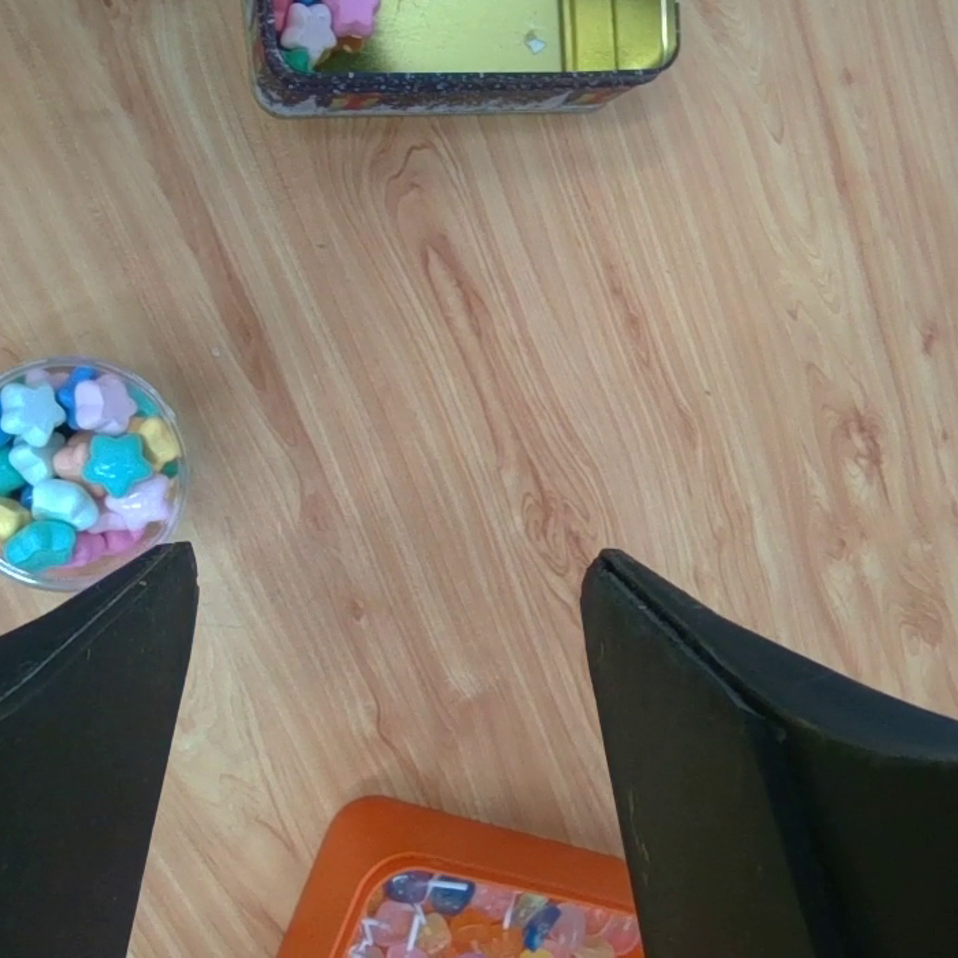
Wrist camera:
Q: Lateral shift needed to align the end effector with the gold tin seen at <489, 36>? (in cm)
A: 4.5 right
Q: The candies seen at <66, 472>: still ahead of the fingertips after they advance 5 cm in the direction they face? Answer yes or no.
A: yes
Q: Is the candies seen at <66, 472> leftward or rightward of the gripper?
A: left
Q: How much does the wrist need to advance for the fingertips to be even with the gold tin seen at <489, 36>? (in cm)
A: 31.5
